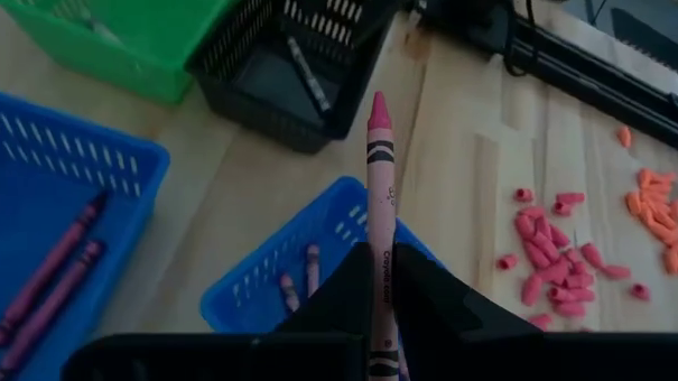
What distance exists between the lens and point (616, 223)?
1.214ft

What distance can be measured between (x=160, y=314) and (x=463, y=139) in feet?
0.955

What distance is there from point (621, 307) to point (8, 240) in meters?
0.464

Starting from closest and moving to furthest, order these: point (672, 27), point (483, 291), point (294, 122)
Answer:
point (294, 122)
point (483, 291)
point (672, 27)

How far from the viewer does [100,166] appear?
8.31 inches

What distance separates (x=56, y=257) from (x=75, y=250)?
0.035 ft

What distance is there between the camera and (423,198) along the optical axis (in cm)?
30.6

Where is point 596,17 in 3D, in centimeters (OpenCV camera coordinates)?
(180.0, -120.9, 248.1)

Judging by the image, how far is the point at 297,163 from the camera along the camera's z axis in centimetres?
28.4

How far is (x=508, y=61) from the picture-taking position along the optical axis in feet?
1.365

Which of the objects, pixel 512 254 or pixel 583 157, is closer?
pixel 512 254

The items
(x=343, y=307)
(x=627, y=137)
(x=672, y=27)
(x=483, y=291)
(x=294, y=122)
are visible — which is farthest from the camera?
(x=672, y=27)

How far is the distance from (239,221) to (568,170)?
0.344m

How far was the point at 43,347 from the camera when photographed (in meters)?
0.188

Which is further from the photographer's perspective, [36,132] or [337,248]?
[337,248]

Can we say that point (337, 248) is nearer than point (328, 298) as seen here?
No

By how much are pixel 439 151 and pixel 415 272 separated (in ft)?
0.883

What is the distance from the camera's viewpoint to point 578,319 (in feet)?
0.991

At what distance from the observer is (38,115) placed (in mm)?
186

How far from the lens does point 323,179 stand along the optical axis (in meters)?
0.285

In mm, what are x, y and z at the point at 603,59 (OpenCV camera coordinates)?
(350, -173, 469)

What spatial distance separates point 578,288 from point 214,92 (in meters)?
0.332

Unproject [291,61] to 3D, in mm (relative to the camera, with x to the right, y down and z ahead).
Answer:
(-42, -115, 327)
